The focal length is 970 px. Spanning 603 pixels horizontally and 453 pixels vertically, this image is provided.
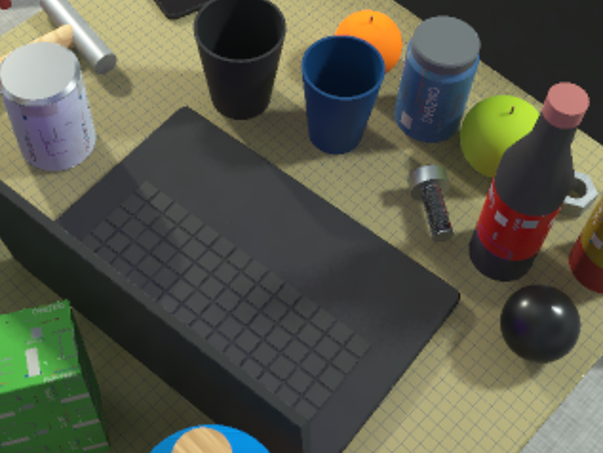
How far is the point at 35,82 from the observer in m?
0.847

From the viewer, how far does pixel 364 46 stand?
90.0 cm

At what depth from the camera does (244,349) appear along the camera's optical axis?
0.832 m

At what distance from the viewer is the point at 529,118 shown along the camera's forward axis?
0.898 meters

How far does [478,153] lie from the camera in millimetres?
905

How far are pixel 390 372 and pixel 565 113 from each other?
26.7 cm

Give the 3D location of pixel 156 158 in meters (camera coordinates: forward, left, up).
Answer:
(0.929, 0.139, 0.065)

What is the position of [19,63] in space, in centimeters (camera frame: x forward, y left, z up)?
(85.7, 25.1, 14.5)

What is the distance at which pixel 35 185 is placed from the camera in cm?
92.2

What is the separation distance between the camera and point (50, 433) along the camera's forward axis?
2.386 feet

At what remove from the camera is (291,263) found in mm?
877

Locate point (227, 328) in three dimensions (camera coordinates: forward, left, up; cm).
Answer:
(84.1, 6.4, -8.8)

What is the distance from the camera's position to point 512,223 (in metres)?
0.809

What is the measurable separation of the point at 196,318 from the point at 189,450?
367 mm
